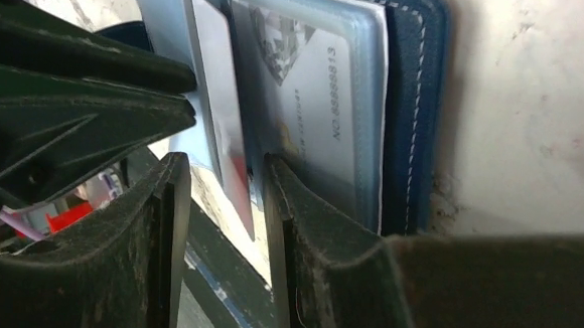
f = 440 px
### Lateral offset, tool tip to the card holder at <418, 12>? (in metres) Number only. Count right as positive.
+0.039

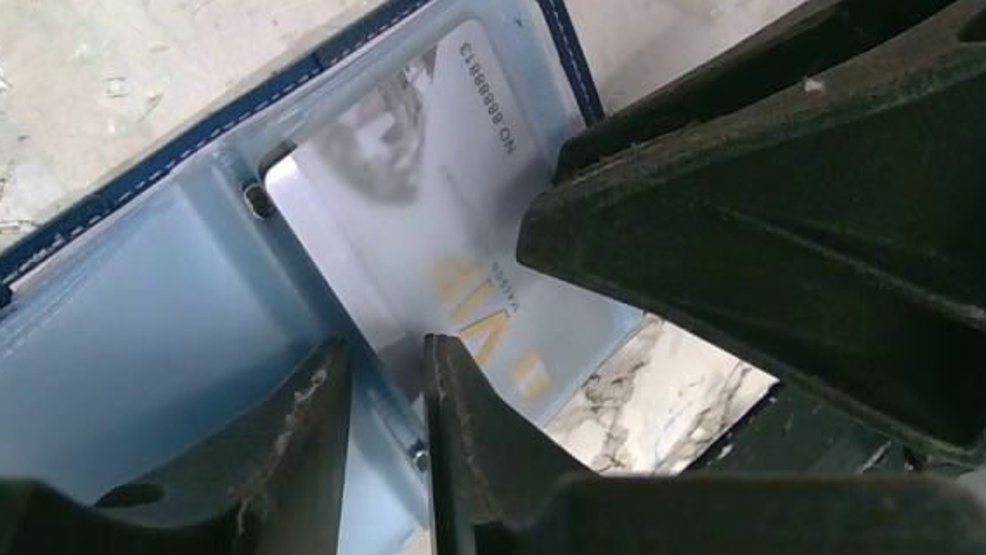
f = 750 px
### Lateral offset, tool tip to the card holder at <136, 325>? (in metres) Number only. Use signs: + is right.
-0.043

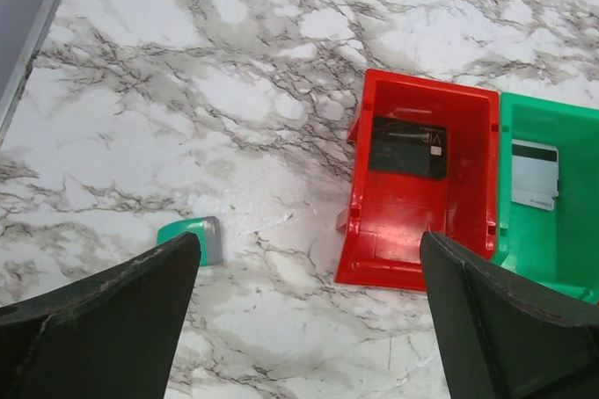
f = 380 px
### Lateral offset, tool tip to the black card? (in metres) Number only. Use signs: + is right.
+0.087

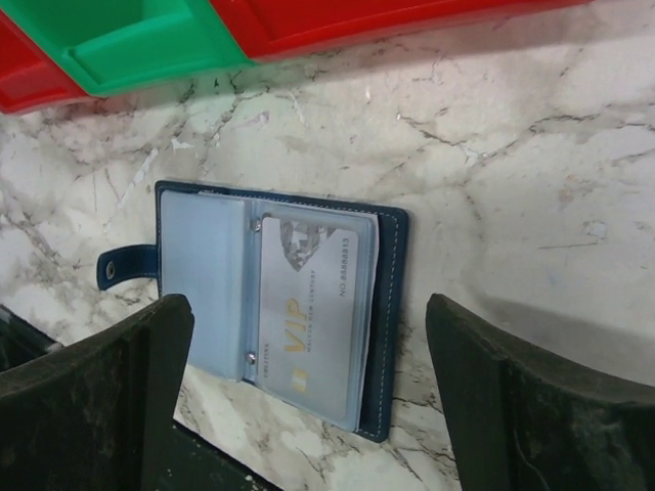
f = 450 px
### Lateral offset, tool tip to the green bin at <126, 45>? (in metres) Number only. Use signs: + is right.
-0.084

